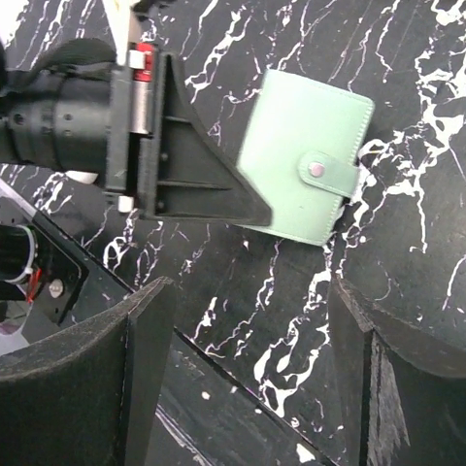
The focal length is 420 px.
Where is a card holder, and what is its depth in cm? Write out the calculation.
Pixel: (309, 121)
Edge pixels: (278, 235), (323, 83)
Apparent span = sqrt((323 - 278)**2 + (235 - 83)**2) = 159 px
Real span ~ 10.4 cm
Distance = focal length * real span / apparent span = 420 * 10.4 / 159 = 27.5 cm
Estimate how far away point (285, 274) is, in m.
0.33
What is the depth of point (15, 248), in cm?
44.6
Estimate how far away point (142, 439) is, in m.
0.11
